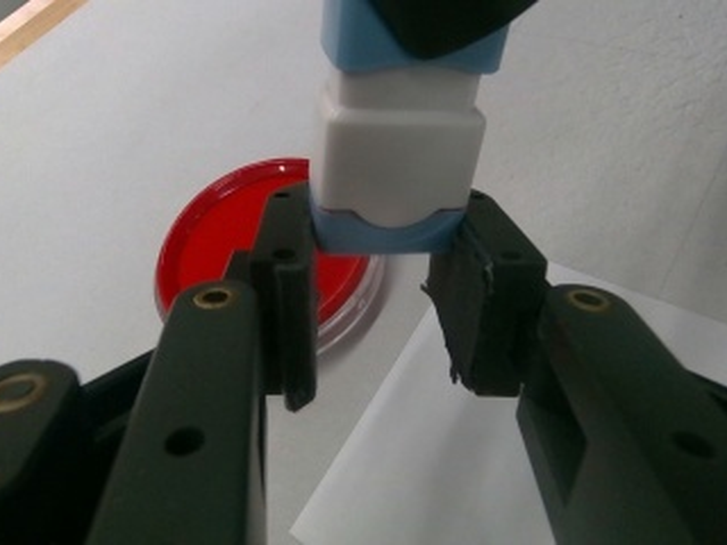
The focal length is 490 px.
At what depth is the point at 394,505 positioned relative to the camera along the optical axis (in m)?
0.126

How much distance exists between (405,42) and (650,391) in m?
0.061

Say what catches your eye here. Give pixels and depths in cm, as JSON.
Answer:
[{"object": "small blue-and-white block", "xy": [400, 146], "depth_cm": 8.9}]

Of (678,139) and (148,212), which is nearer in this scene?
(678,139)

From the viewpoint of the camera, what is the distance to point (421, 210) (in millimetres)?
97

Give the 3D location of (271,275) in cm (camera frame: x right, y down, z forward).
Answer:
(-1.6, 0.1, 8.2)

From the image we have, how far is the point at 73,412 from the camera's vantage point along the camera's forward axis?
59 millimetres

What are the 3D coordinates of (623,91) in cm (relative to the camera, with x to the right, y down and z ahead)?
(9.6, -6.7, 18.6)

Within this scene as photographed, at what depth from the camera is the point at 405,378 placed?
0.144 metres

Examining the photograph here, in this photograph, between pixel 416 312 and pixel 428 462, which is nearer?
pixel 428 462

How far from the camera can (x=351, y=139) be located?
8.7 cm

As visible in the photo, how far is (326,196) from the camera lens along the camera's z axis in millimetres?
95

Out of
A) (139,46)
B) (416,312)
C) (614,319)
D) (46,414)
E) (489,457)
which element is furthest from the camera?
(139,46)

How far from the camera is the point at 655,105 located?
179mm

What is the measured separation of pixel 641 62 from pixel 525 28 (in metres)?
0.051

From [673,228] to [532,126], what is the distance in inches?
2.42

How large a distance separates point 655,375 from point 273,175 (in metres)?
0.144

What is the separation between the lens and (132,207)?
208mm
